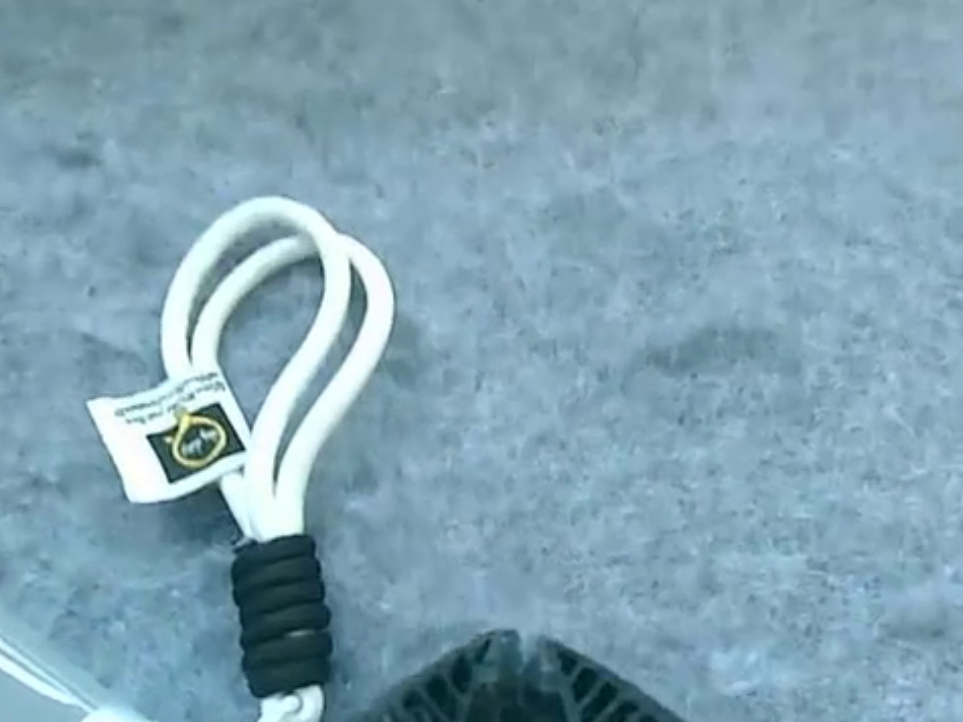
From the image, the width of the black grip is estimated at 1.7 centimeters.
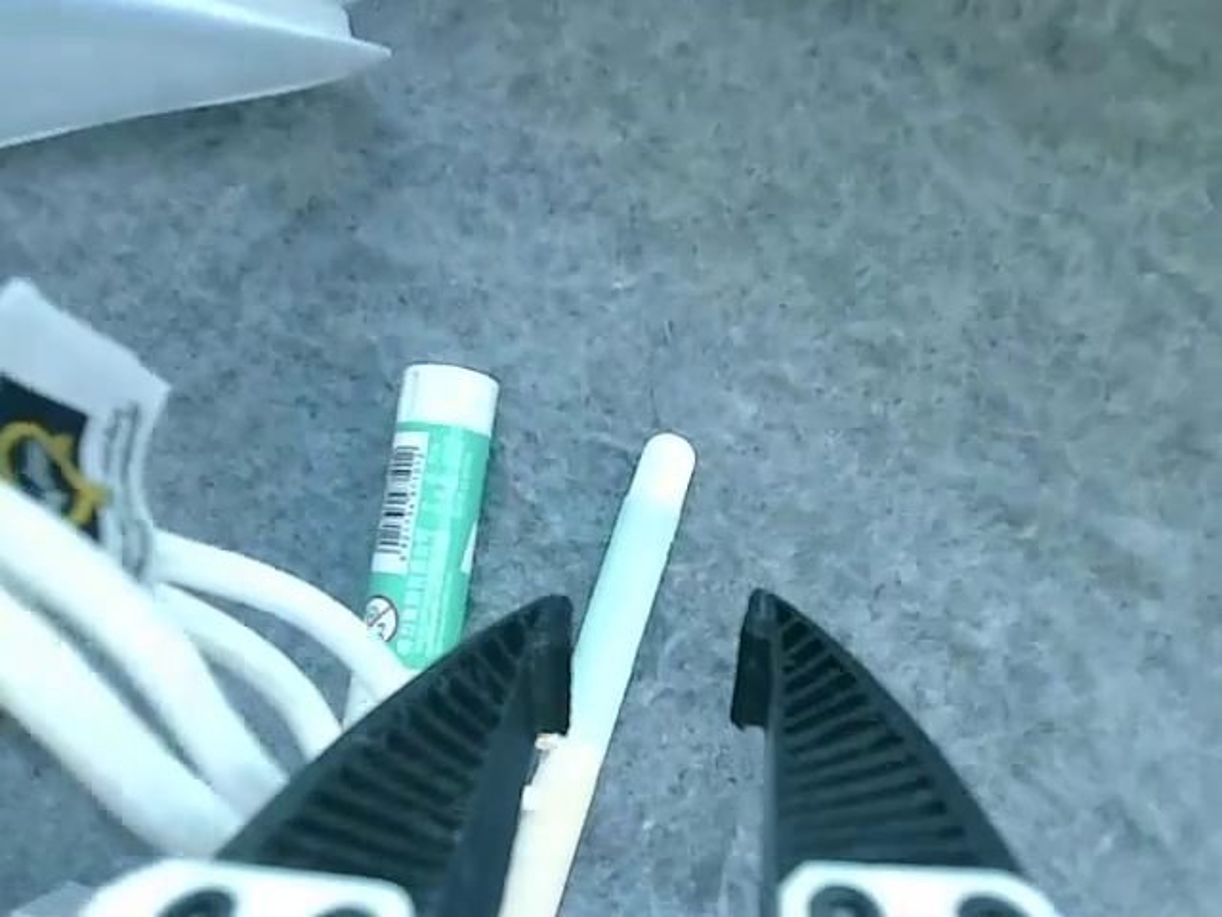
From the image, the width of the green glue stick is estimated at 1.9 centimeters.
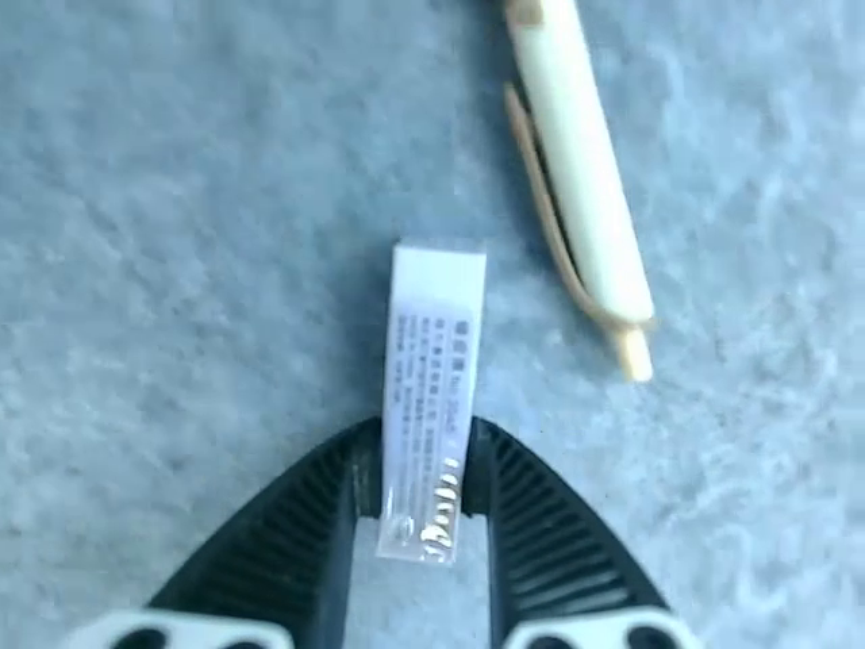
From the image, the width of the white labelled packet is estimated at 1.6 centimeters.
